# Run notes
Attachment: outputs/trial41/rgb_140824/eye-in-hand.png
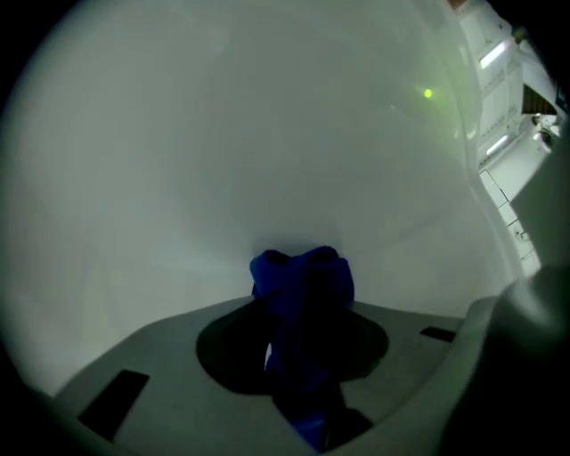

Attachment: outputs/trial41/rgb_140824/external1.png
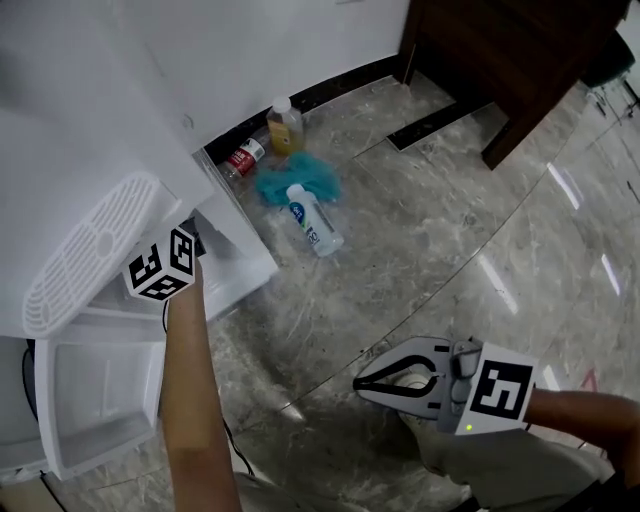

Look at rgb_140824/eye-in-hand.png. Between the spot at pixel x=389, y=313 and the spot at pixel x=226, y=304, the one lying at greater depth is the spot at pixel x=226, y=304.
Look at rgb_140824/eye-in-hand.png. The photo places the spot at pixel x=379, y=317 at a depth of 4.9 cm.
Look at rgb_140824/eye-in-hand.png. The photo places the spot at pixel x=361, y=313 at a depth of 5.6 cm.
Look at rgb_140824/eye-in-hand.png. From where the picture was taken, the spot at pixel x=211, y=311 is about 6.1 cm away.
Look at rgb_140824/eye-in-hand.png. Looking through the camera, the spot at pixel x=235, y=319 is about 5.8 cm away.
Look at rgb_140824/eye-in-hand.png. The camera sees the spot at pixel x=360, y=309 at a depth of 6.1 cm.
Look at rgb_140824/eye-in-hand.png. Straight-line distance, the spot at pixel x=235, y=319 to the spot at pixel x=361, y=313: 6.4 cm.
